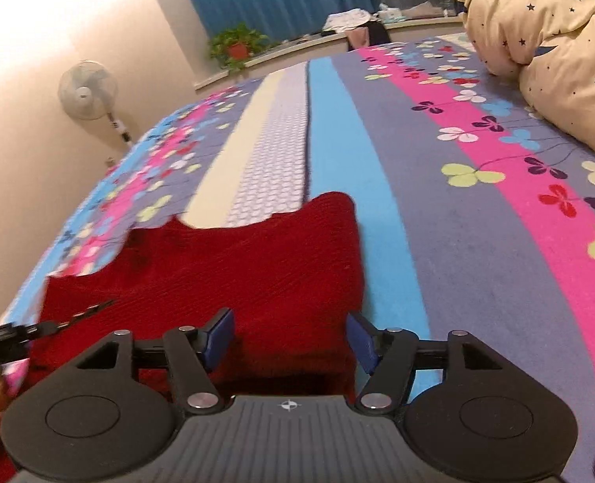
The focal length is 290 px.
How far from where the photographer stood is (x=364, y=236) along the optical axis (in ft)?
0.909

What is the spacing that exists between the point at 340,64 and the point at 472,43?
61.7 cm

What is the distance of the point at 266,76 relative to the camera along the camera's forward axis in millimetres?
1174

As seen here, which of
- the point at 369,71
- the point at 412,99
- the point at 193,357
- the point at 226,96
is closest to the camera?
the point at 193,357

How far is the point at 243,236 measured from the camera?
0.898 ft

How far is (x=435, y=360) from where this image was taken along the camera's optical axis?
0.080 metres

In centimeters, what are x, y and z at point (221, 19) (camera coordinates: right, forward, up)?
(-60.0, 182.3, 181.1)

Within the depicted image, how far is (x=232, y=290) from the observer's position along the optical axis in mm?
205

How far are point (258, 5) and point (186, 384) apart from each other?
8.358 ft

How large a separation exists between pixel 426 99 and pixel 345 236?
461 mm

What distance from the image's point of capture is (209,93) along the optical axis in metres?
1.727

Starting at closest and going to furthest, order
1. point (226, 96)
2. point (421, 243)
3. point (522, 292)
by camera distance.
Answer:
1. point (522, 292)
2. point (421, 243)
3. point (226, 96)

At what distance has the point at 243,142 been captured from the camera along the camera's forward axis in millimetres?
589

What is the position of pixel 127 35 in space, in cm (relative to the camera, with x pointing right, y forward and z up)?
(-111.8, 134.0, 138.0)

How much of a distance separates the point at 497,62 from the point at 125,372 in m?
0.653

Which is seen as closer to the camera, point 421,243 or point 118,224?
point 421,243

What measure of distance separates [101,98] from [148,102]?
0.360 m

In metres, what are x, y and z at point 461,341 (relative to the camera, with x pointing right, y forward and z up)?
(0.052, 0.079, -0.031)

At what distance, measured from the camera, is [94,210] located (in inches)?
26.35

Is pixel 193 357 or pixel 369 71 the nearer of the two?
pixel 193 357

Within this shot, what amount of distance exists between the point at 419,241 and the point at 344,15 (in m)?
1.925

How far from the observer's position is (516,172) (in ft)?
0.904
